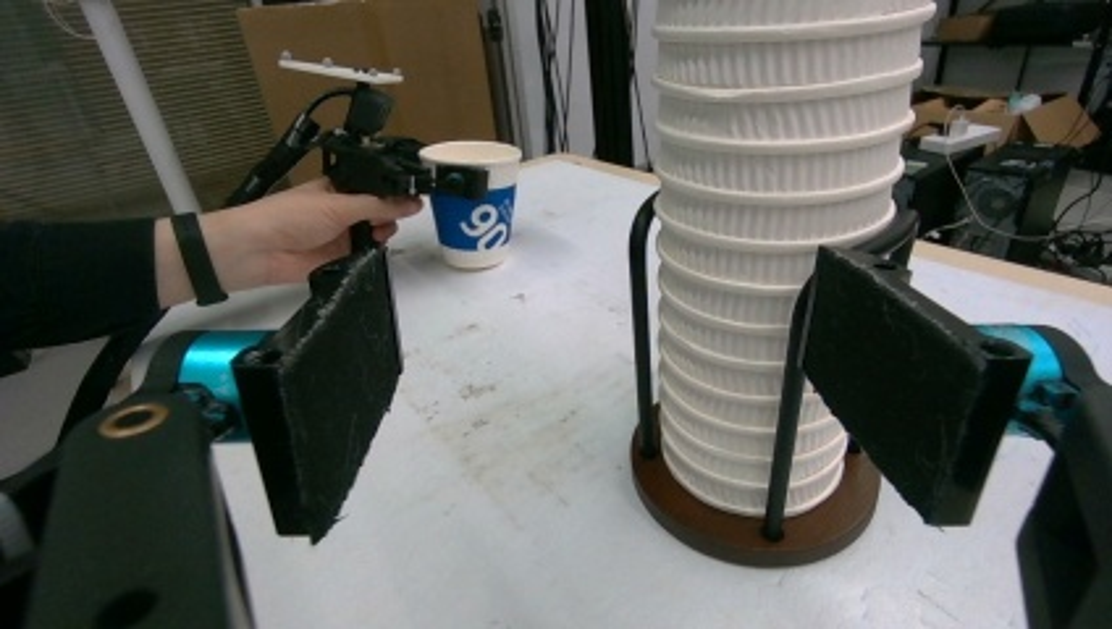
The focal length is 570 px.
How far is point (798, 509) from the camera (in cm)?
22.2
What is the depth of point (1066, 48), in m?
2.368
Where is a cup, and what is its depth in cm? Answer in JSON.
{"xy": [473, 218], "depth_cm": 45.6}
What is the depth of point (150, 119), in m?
1.782
